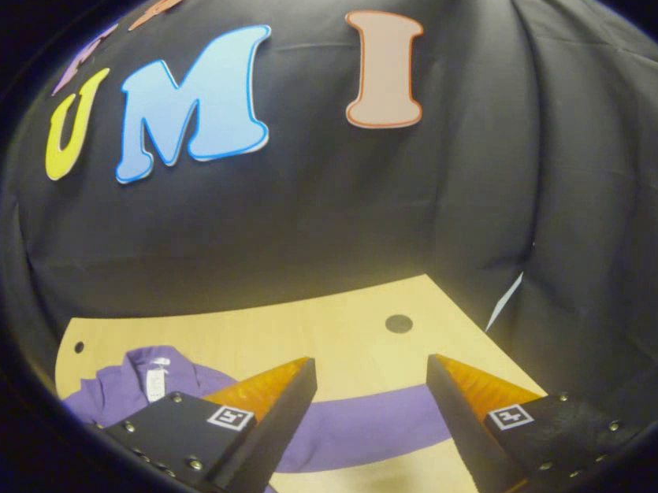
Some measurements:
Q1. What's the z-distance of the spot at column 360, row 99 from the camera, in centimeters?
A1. 37.8 centimeters.

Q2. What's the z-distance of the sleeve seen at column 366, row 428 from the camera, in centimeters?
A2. 27.3 centimeters.

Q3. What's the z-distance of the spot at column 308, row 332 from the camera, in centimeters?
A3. 49.1 centimeters.

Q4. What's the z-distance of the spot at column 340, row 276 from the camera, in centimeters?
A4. 57.8 centimeters.

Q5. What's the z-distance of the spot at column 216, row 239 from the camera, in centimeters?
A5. 49.8 centimeters.

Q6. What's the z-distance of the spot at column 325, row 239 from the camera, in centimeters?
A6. 52.8 centimeters.

